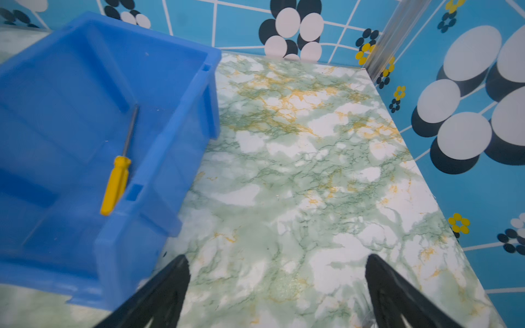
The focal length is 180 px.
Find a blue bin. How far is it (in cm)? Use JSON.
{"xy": [104, 65], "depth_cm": 22.8}
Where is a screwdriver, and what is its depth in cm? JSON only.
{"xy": [117, 182], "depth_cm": 21.7}
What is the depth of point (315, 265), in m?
0.236
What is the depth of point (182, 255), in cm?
8.9
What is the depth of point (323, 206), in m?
0.282
